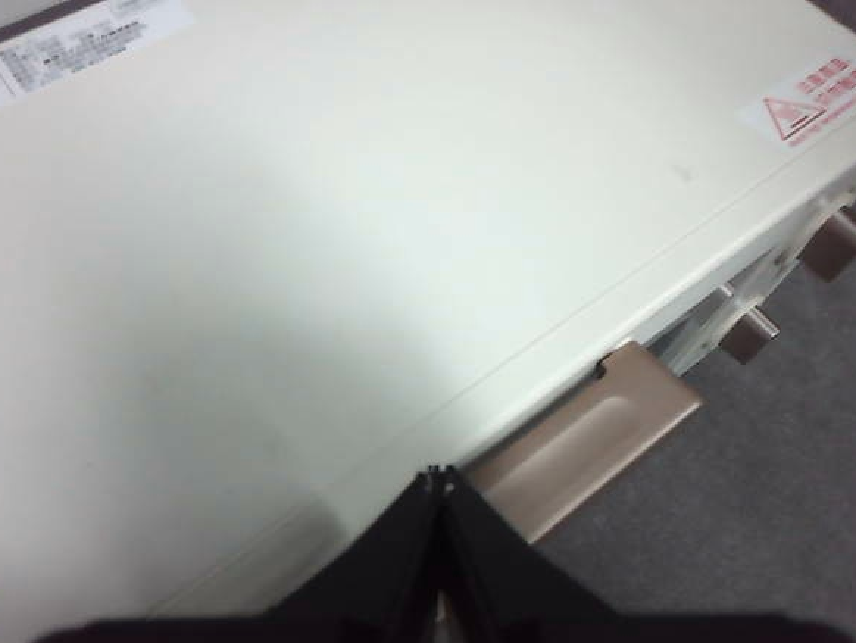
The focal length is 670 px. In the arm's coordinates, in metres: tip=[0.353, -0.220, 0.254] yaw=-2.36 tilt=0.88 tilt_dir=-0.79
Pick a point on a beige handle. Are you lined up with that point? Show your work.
Beige handle: pixel (590, 443)
Going straight down, the gripper lands at: (444, 553)
Error right in the image ≈ 0.037 m
Error up in the image ≈ 0.028 m
Image right, in the arm's axes = (cos(yaw), sin(yaw)) = (cos(-2.36), sin(-2.36)) = (-0.710, -0.704)
Image up, in the arm's axes = (-sin(yaw), cos(yaw)) = (0.704, -0.710)
Move = error right × image right + error up × image up = 0.037 × (-0.710, -0.704) + 0.028 × (0.704, -0.710) = (-0.007, -0.046) m
Goal = tip + move = (0.353, -0.220) + (-0.007, -0.046) = (0.346, -0.266) m
Length of the move = √((-0.007)² + (-0.046)²) = 0.047 m
Lined up (within 0.02 m)? 0.047 ≥ 0.02, so no
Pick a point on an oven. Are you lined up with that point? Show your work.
Oven: pixel (297, 250)
Going straight down, the gripper lands at: (444, 553)
Error right in the image ≈ -0.040 m
Error up in the image ≈ 0.082 m
Image right, in the arm's axes = (cos(yaw), sin(yaw)) = (cos(-2.36), sin(-2.36)) = (-0.710, -0.704)
Image up, in the arm's axes = (-sin(yaw), cos(yaw)) = (0.704, -0.710)
Move = error right × image right + error up × image up = -0.040 × (-0.710, -0.704) + 0.082 × (0.704, -0.710) = (0.086, -0.030) m
Goal = tip + move = (0.353, -0.220) + (0.086, -0.030) = (0.439, -0.250) m
Length of the move = √(0.086² + (-0.030)²) = 0.091 m
Lined up (within 0.02 m)? 0.091 ≥ 0.02, so no
